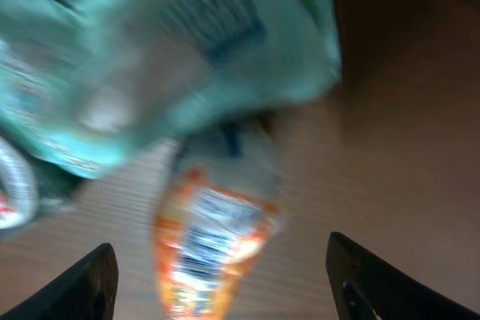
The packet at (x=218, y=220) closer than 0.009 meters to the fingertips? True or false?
false
